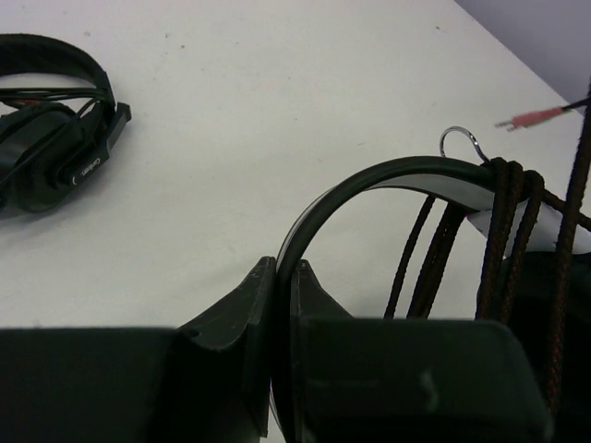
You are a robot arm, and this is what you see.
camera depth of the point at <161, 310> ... 28.4 centimeters
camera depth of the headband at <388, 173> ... 13.7 centimeters
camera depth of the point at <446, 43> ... 58.4 centimeters
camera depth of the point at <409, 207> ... 39.0 centimeters
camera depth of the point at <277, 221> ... 34.7 centimeters
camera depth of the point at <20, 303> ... 26.5 centimeters
